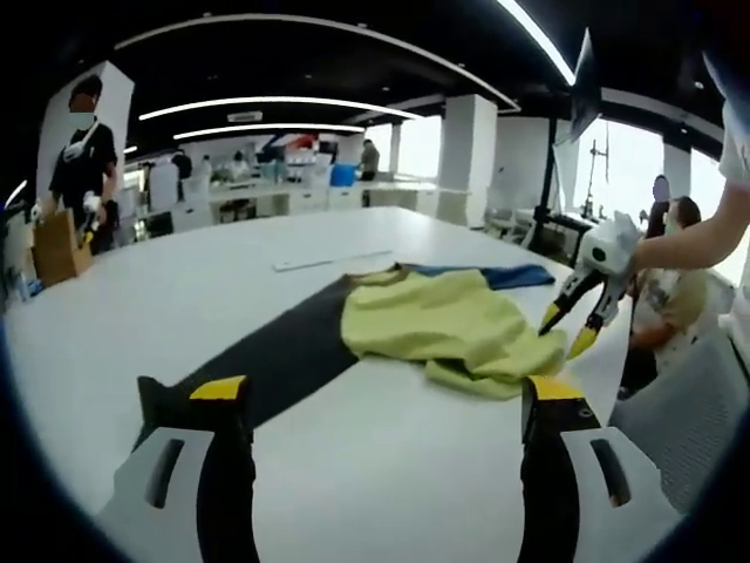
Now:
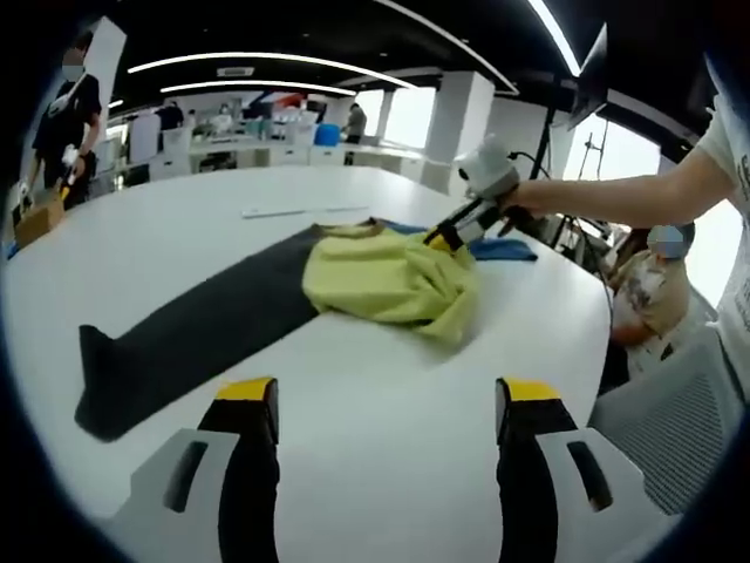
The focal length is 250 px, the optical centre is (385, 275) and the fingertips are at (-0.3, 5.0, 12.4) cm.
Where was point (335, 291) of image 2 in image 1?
[371, 337]
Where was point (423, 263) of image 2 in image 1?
[448, 301]
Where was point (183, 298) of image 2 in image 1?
[230, 352]
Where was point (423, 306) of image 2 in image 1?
[453, 345]
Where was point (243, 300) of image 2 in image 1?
[287, 352]
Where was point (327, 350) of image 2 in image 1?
[368, 391]
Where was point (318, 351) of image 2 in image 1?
[360, 392]
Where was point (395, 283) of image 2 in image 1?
[425, 324]
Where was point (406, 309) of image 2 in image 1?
[437, 348]
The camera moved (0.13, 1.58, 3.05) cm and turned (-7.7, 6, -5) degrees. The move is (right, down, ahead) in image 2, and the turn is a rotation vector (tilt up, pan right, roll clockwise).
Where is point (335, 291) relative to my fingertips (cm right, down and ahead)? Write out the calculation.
In image 1: (371, 337)
Lens distortion: too large to triangulate
Depth by eye ~ 25.7 cm
Right of the camera = (x - centre x) * depth / focal length = (335 - 385) * 25.7 / 250 = -5.1 cm
Down from the camera = (y - centre y) * depth / focal length = (291 - 275) * 25.7 / 250 = 1.6 cm
Offset = (right, down, depth) - fingertips = (-5.1, 1.6, 25.7) - (-0.3, 5.0, 12.4) = (-4.8, -3.4, 13.3) cm
Between the fingers? no
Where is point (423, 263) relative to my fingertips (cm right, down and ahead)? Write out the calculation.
In image 1: (448, 301)
Lens distortion: too large to triangulate
Depth by eye ~ 26.9 cm
Right of the camera = (x - centre x) * depth / focal length = (423 - 385) * 26.9 / 250 = 4.1 cm
Down from the camera = (y - centre y) * depth / focal length = (263 - 275) * 26.9 / 250 = -1.3 cm
Offset = (right, down, depth) - fingertips = (4.1, -1.3, 26.9) - (-0.3, 5.0, 12.4) = (4.4, -6.3, 14.5) cm
Between the fingers? no
